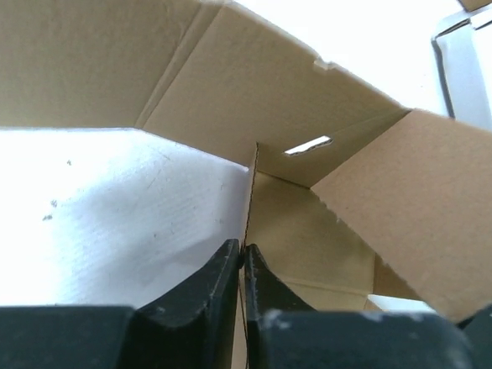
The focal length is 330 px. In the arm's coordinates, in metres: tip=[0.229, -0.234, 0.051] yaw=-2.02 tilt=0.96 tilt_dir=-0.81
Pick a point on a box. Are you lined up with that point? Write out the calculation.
Box: at (402, 206)
Spot straight below the gripper: (213, 235)
Gap right in the image ≈ 0.038 m
Gap up in the image ≈ 0.018 m
Image right, in the arm's axes = (cos(yaw), sin(yaw)) = (cos(-2.02), sin(-2.02)) = (-0.434, -0.901)
Image up, in the arm's axes = (-sin(yaw), cos(yaw)) = (0.901, -0.434)
Move = gap right × image right + gap up × image up = 0.038 × (-0.434, -0.901) + 0.018 × (0.901, -0.434) = (0.000, -0.042) m
Target = tip + move = (0.229, -0.234) + (0.000, -0.042) = (0.229, -0.276) m
Distance to move = √(0.000² + (-0.042)²) = 0.042 m
Lined up (within 0.02 m)? 0.042 ≥ 0.02, so no
